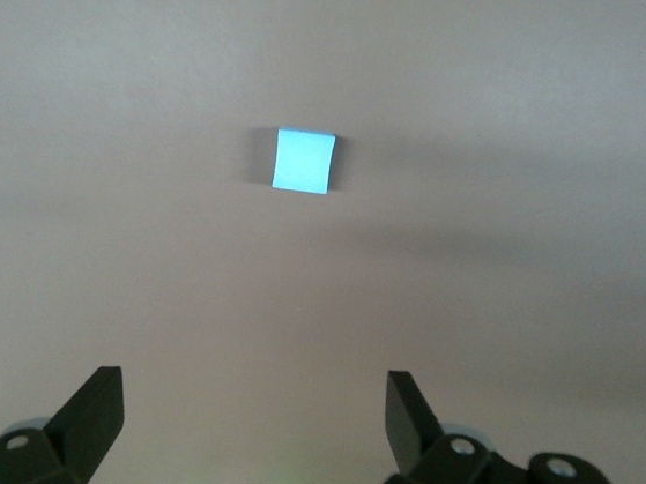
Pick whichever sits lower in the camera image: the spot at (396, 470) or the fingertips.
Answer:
the spot at (396, 470)
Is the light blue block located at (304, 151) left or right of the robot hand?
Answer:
right
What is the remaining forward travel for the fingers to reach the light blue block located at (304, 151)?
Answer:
12.3 inches
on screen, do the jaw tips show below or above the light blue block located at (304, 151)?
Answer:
below
